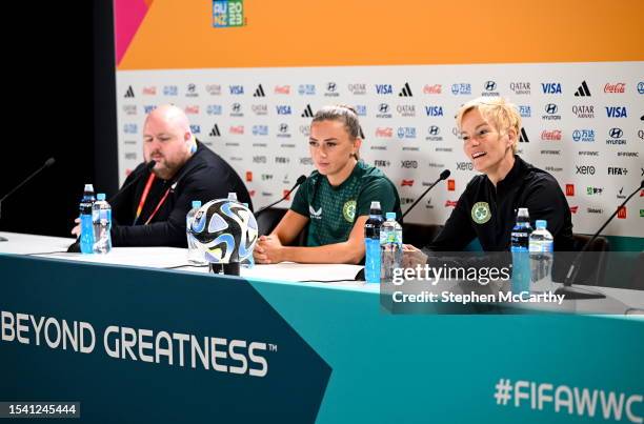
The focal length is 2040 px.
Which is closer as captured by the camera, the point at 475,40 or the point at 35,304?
the point at 35,304

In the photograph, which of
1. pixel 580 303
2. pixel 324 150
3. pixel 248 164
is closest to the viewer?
pixel 580 303

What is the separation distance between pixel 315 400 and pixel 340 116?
122 inches

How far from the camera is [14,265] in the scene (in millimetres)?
7898

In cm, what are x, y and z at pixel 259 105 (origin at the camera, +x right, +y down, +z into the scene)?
(-35, -60, 1142)

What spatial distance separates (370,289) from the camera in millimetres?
6293

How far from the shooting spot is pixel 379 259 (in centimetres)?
704

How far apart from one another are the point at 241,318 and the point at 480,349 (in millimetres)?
1168

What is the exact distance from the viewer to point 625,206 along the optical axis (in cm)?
911

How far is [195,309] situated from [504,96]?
3182mm

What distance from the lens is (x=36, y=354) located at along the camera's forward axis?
7.70 meters

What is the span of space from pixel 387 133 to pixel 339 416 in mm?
4287

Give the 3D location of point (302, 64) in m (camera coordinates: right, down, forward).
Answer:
(-0.11, -0.80, 11.02)

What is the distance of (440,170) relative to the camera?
10164 mm

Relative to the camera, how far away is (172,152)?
10.3 m

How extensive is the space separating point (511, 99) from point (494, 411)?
13.5 feet

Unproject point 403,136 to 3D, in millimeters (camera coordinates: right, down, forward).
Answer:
(416, -387, 10391)

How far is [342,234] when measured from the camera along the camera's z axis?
30.9 ft

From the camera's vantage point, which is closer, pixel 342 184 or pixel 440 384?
pixel 440 384

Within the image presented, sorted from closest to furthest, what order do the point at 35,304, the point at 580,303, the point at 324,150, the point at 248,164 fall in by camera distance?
the point at 580,303 → the point at 35,304 → the point at 324,150 → the point at 248,164

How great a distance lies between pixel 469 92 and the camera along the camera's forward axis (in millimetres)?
9883

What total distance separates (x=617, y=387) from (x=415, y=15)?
16.7 ft
